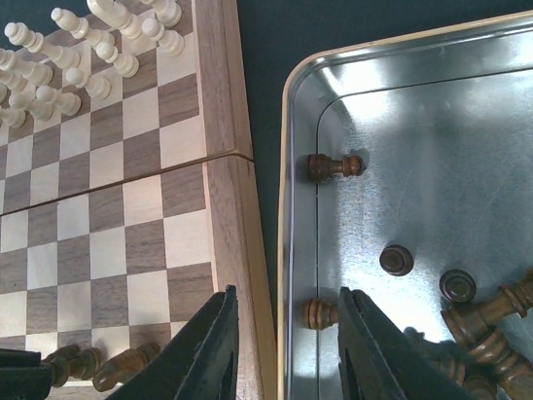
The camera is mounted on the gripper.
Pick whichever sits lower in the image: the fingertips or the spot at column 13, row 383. In the image, the spot at column 13, row 383 appears lower than the fingertips.
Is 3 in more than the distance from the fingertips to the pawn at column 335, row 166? No.
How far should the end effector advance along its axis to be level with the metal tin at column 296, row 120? Roughly 4.1 in ahead of the tips.
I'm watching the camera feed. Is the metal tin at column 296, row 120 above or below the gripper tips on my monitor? The metal tin at column 296, row 120 appears above the gripper tips in the 2D image.
